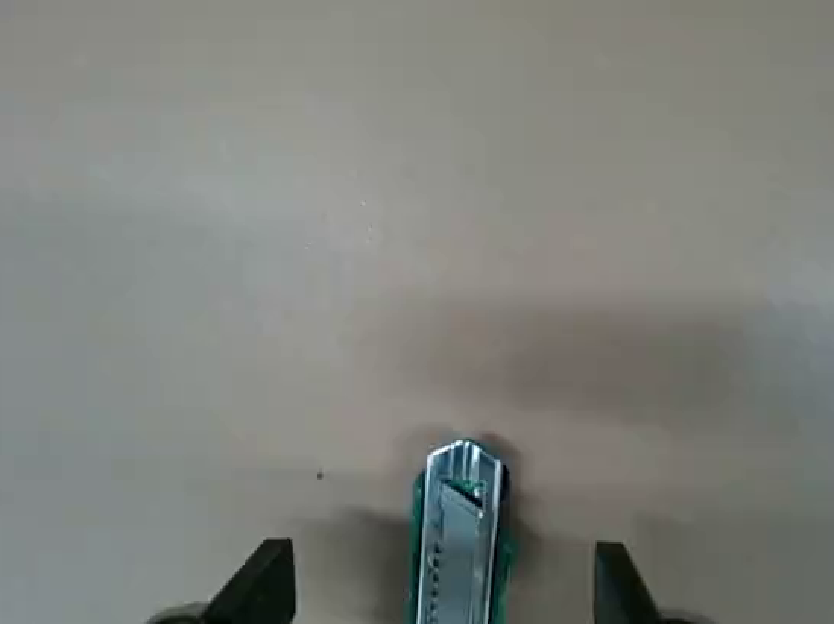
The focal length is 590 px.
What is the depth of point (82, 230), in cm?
17.6
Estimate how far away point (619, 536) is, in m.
0.175
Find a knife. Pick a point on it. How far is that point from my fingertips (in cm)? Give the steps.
Where the fingertips would meet: pixel (446, 557), depth ≈ 15.6 cm
Knife: pixel (464, 579), depth ≈ 16.5 cm
Ahead = object depth − fingertip depth = 16.5 − 15.6 = 0.9 cm
Right of the fingertips ≈ 0.4 cm
Down from the fingertips ≈ 0.9 cm
Total distance = √(ahead² + right² + down²) = √(0.9² + 0.4² + 0.9²) = 1.3 cm
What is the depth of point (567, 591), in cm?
17.8
